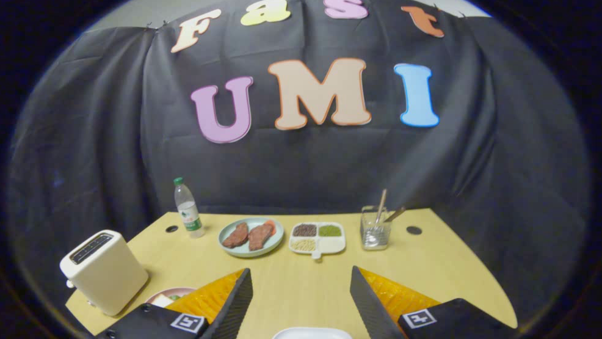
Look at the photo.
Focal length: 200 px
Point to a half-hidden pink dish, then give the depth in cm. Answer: x=171, y=296, 28.0 cm
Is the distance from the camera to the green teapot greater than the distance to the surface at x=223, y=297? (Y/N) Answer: no green teapot visible
